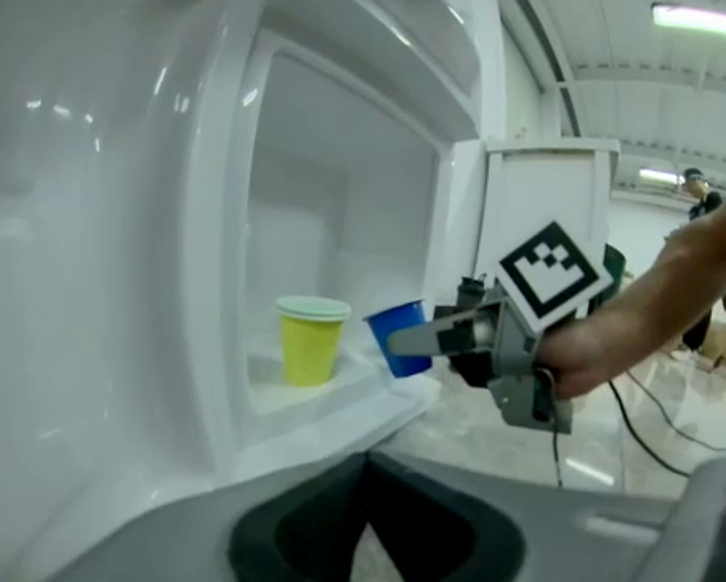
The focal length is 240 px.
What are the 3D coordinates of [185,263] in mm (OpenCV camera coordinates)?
(-85, -16, 102)

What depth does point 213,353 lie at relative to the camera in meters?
0.12

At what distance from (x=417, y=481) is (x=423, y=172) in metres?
0.34

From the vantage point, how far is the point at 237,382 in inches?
6.18

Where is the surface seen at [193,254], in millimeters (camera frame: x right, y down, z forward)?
(-83, -21, 106)

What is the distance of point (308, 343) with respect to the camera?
21.7 centimetres

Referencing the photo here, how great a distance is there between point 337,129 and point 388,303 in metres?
0.24

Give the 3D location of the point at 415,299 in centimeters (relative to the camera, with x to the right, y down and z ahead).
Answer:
(7.1, 1.0, 32.1)

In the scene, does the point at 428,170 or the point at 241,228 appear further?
the point at 428,170

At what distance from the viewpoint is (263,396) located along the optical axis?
19.6 cm

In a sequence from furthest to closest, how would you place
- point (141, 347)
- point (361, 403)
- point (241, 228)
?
point (361, 403)
point (241, 228)
point (141, 347)

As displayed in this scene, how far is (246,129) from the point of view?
0.437 feet

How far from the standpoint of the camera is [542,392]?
0.16 m

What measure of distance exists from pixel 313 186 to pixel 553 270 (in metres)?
0.33

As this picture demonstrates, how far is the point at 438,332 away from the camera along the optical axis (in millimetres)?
204

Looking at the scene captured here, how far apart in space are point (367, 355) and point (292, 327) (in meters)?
0.16

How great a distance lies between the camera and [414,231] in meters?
0.32

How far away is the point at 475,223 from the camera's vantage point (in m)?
1.01

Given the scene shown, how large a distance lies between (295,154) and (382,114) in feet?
0.47

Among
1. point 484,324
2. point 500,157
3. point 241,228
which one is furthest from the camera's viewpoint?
point 500,157

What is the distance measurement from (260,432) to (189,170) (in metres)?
0.19

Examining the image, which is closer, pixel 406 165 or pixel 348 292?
pixel 406 165

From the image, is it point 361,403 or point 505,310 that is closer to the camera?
point 505,310
